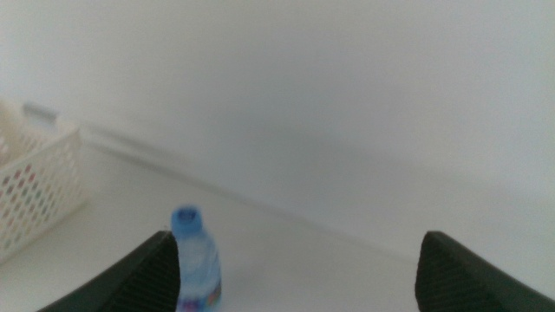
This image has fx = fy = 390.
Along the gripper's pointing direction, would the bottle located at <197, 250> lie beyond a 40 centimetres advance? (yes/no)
No

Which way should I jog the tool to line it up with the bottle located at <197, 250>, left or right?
left

